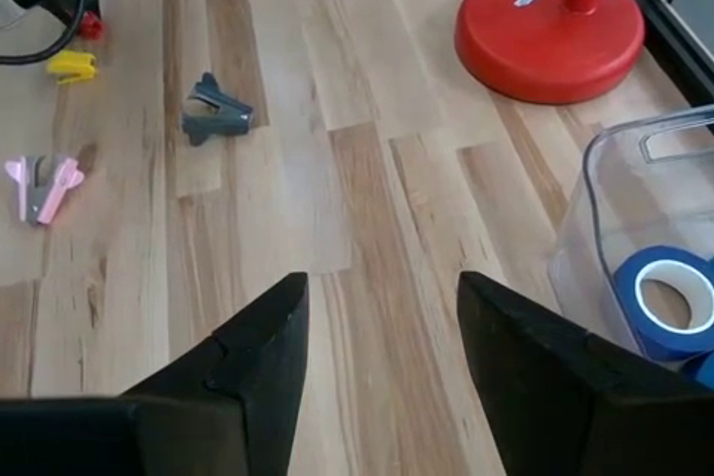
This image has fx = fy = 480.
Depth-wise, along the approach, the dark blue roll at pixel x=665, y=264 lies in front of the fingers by 15 cm.
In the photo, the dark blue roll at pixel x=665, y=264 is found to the right of the gripper.
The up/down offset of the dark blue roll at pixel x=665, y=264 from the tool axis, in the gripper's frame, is 7 cm down.
